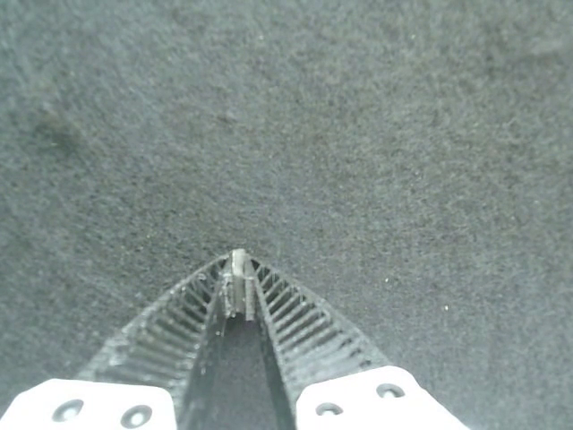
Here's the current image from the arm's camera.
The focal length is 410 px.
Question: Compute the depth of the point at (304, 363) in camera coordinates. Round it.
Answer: 9 cm

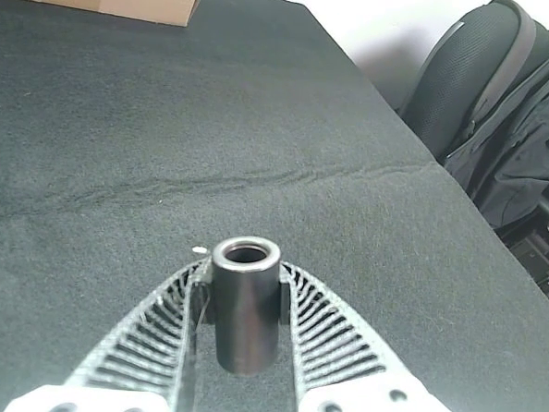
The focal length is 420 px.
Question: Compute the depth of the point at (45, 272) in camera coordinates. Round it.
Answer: 20 cm

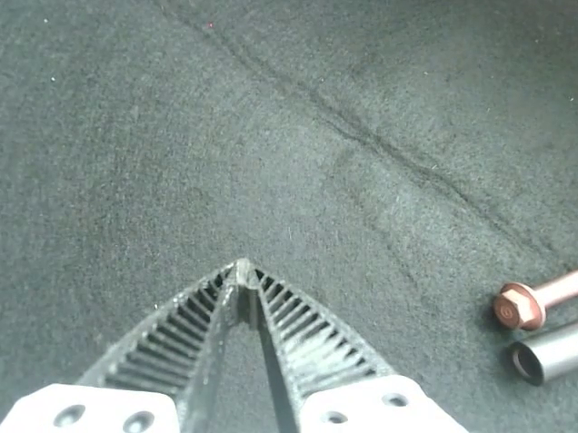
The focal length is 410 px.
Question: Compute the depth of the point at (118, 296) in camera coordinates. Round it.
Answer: 16 cm

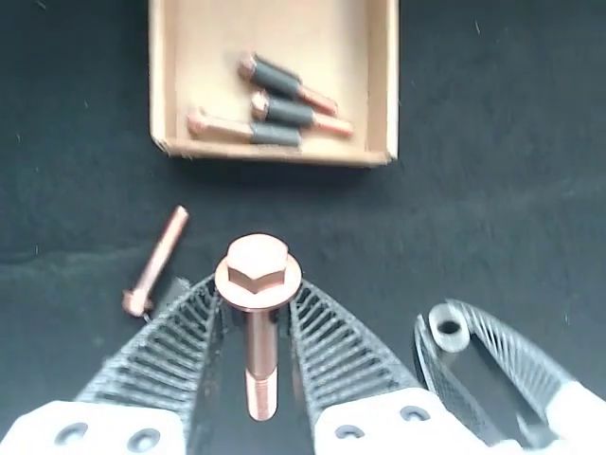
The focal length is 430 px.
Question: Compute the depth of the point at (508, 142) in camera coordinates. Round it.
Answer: 34 cm

